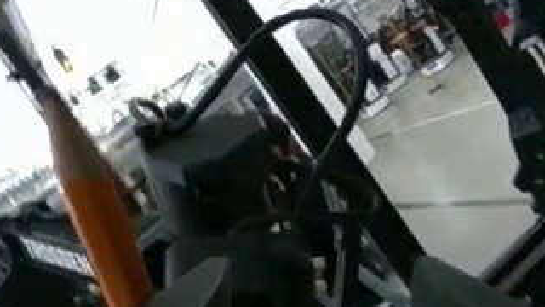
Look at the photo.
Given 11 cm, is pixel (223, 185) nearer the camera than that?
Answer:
No
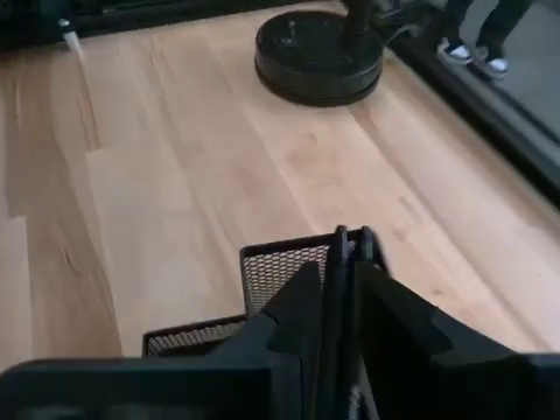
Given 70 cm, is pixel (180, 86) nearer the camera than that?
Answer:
Yes
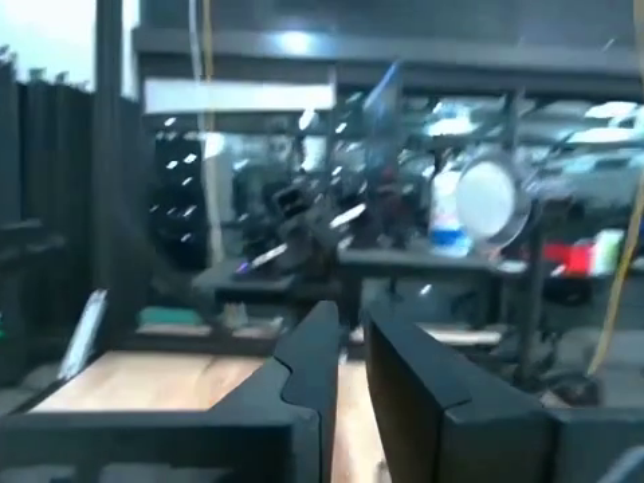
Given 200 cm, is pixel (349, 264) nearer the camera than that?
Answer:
Yes
